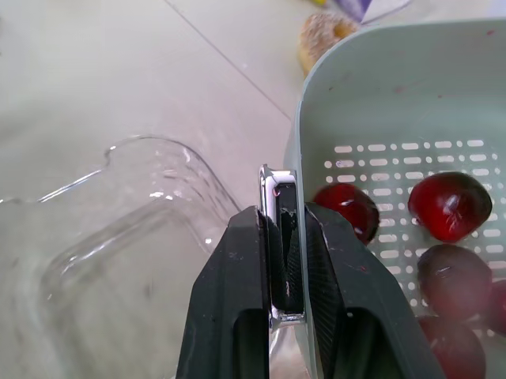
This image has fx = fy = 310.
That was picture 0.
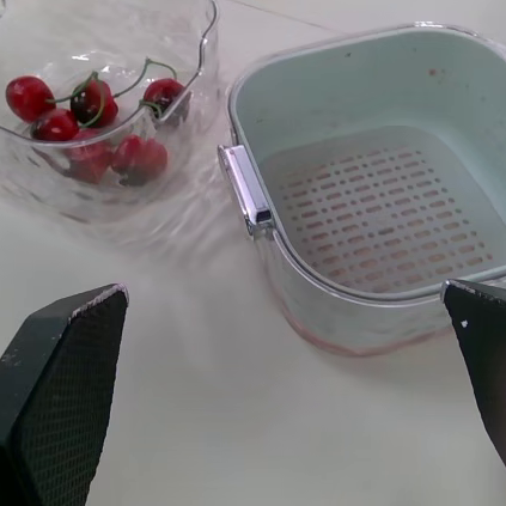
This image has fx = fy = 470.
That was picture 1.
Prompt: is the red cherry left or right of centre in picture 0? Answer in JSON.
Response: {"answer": "right"}

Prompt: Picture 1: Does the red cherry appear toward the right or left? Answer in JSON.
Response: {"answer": "left"}

